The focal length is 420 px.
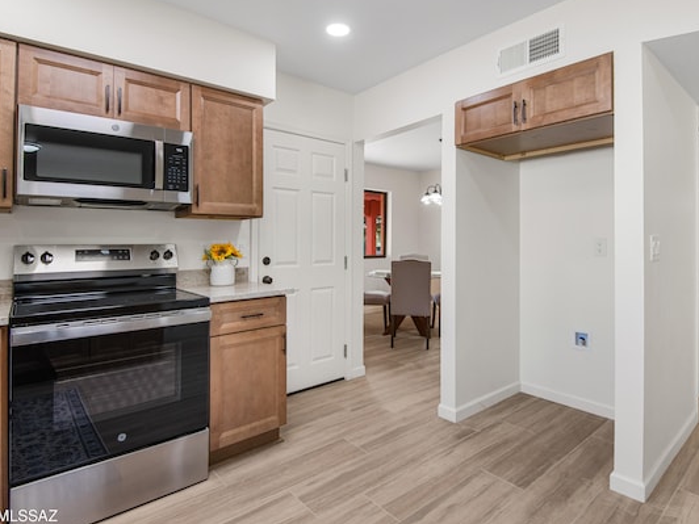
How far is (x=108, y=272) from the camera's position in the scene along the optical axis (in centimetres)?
244

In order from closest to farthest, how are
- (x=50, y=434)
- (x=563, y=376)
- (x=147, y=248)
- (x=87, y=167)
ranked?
(x=50, y=434) → (x=87, y=167) → (x=147, y=248) → (x=563, y=376)

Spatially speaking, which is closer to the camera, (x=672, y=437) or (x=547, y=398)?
(x=672, y=437)

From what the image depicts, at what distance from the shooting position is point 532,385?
10.8ft

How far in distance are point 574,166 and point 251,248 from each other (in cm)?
242

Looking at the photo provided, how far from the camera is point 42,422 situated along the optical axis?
1781 mm

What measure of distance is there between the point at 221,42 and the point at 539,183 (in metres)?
2.43

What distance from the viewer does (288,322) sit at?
134 inches

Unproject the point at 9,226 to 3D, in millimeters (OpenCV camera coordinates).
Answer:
(-1727, -181, 2222)

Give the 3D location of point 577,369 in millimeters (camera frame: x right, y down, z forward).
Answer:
(1662, 784, 3015)

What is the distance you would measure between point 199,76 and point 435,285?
4.44m

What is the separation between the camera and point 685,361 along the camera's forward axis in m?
2.51

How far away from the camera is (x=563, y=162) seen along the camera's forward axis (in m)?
3.03

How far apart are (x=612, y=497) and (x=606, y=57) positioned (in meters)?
2.15

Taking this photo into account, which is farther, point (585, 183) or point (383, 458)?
point (585, 183)

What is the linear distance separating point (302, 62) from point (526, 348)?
9.15 ft

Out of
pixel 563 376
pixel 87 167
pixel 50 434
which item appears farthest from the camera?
pixel 563 376

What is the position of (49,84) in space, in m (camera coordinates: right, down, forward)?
(-1.44, -0.85, 2.08)

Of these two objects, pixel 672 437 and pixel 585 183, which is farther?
pixel 585 183

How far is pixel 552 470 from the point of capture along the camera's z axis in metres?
2.22

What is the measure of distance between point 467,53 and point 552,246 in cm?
152

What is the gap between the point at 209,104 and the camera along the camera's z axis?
255cm

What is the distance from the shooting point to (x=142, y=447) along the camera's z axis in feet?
6.65
